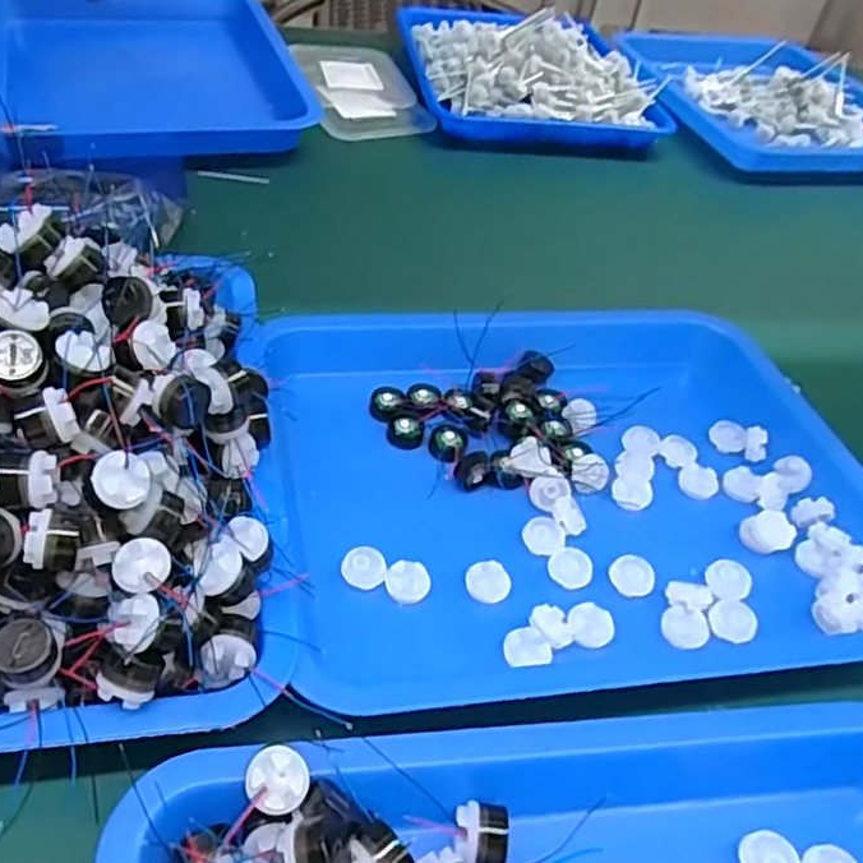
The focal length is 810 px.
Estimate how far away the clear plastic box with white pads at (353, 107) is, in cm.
83.9
